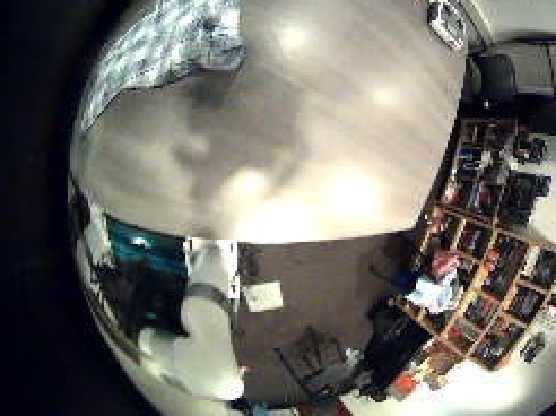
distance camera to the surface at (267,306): 141 cm
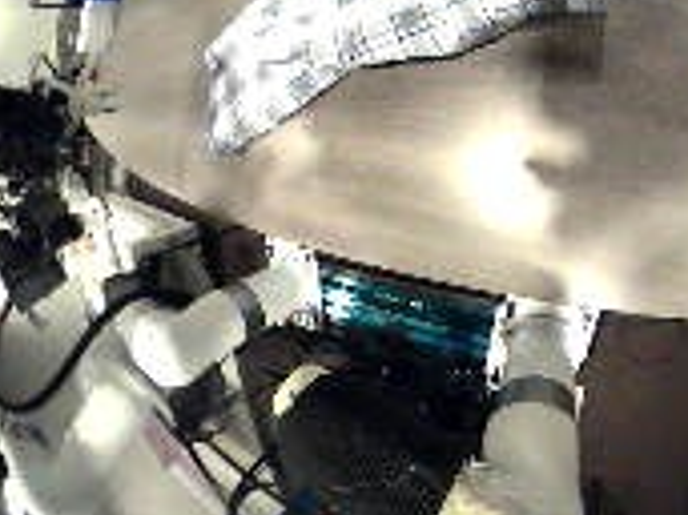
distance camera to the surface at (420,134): 30 cm
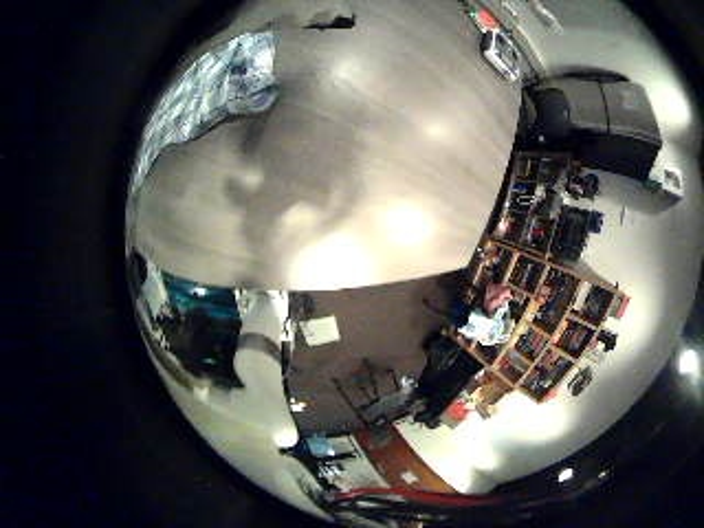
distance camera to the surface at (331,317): 109 cm
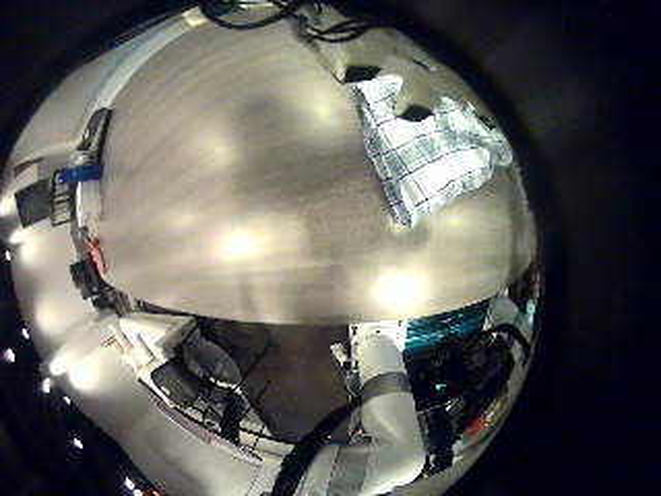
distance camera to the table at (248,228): 23 cm
